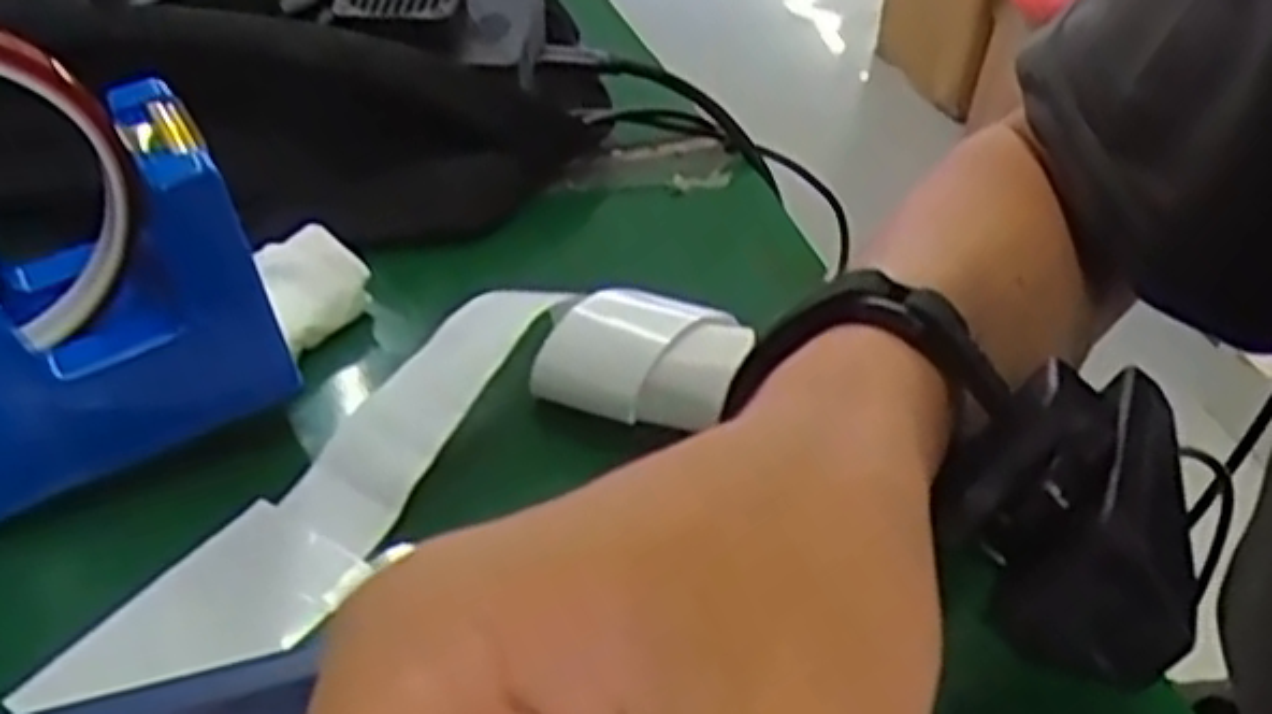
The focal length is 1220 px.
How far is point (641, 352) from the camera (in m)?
0.32
